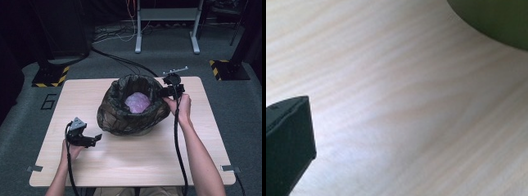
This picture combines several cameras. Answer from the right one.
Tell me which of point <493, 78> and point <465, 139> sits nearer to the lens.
Point <465, 139>

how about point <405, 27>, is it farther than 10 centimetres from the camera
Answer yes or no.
Yes

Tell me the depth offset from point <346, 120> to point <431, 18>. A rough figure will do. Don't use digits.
Six centimetres

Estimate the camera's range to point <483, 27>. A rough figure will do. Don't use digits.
Twenty-three centimetres

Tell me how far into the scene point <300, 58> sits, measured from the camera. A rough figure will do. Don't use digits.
Twenty-one centimetres

